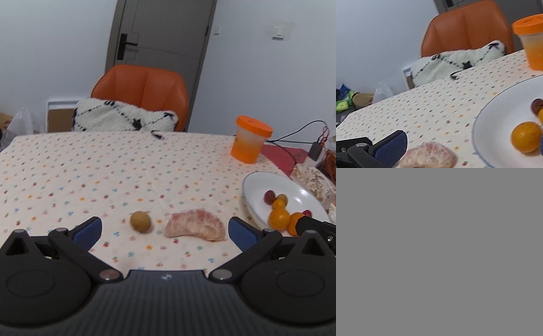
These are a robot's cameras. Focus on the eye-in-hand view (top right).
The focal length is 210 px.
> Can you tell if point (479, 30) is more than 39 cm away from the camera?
yes
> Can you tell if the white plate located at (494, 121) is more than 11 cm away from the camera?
yes
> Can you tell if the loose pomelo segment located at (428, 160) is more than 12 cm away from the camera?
yes
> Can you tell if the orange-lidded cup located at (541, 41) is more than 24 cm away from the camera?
yes
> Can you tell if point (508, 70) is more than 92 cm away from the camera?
no
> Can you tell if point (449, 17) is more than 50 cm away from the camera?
yes
